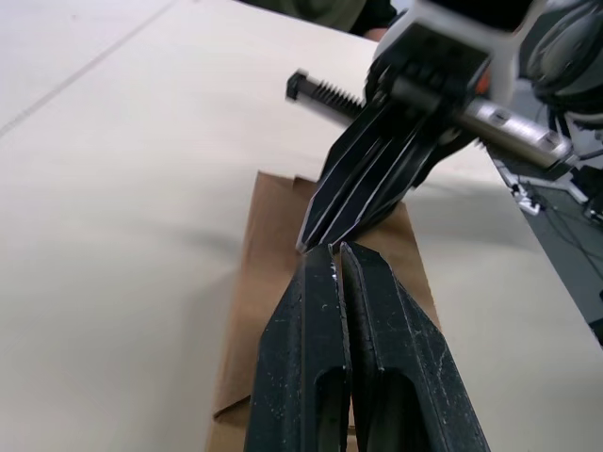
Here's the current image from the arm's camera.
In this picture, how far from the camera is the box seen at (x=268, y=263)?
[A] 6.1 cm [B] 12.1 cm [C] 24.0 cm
B
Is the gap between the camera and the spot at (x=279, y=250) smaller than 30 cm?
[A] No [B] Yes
B
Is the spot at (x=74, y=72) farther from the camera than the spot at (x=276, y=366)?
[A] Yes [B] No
A
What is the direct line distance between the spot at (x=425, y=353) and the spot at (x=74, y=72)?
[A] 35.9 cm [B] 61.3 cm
A
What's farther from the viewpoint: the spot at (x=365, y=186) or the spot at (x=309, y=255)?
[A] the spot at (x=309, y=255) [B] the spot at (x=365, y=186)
B
